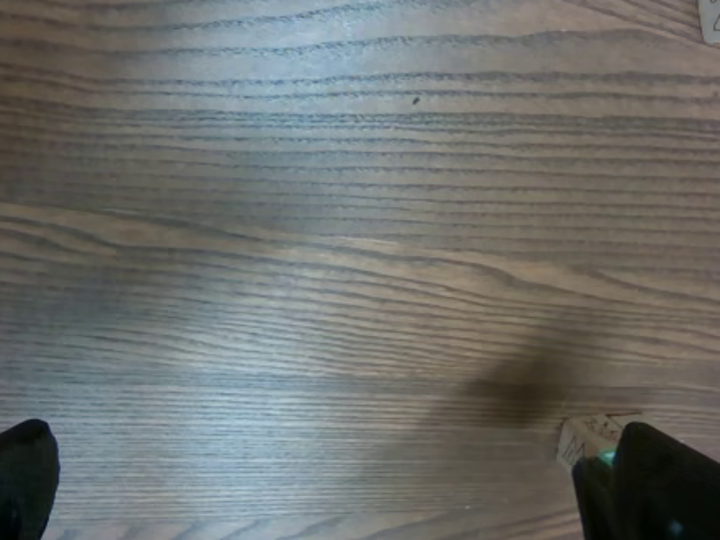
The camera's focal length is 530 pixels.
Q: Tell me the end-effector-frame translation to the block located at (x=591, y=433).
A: Right 159 millimeters, then down 157 millimeters, then forward 168 millimeters
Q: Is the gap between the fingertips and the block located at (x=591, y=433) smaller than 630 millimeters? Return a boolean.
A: True
